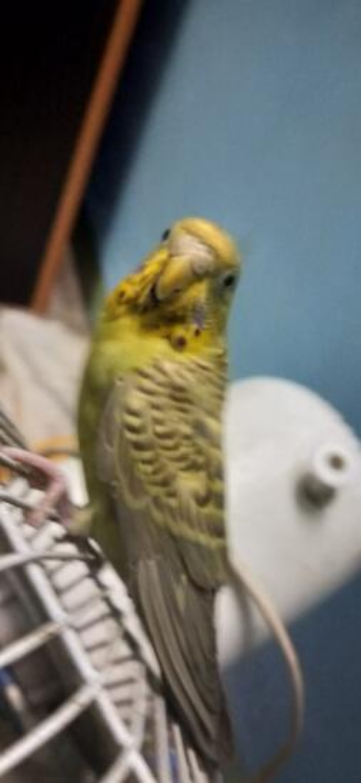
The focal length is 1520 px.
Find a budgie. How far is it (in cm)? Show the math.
Position in the image: (164, 457)
Edges: (164, 235), (207, 762)
Size in pixels = sqrt((207 - 164)^2 + (762 - 235)^2) = 529 px
True size ≈ 15.5 cm
Depth = focal length * true size / size in pixels = 1520 * 15.5 / 529 = 44.5 cm
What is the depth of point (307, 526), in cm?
52.2
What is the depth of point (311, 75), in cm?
61.9
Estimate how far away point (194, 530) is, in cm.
44.4
